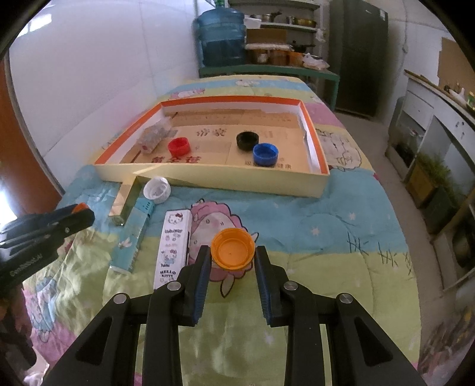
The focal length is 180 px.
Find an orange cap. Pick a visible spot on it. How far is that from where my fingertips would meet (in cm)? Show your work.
Where the fingertips would meet: pixel (235, 253), depth ≈ 12.9 cm
Orange cap: pixel (233, 252), depth ≈ 12.1 cm
Forward = object depth - fingertip depth = 12.1 - 12.9 = -0.8 cm
Right of the fingertips ≈ -0.2 cm
Down from the fingertips ≈ -0.3 cm
Straight-line distance = sqrt(forward^2 + right^2 + down^2) = sqrt((-0.8)^2 + (-0.2)^2 + (-0.3)^2) = 0.9 cm
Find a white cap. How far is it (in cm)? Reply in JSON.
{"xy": [157, 189], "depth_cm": 19.1}
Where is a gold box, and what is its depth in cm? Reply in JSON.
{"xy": [128, 204], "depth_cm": 17.6}
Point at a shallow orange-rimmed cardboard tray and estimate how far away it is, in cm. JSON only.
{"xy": [237, 181], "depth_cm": 18.1}
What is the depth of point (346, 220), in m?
0.160
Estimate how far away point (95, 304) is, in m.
0.113
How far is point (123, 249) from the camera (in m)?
0.143
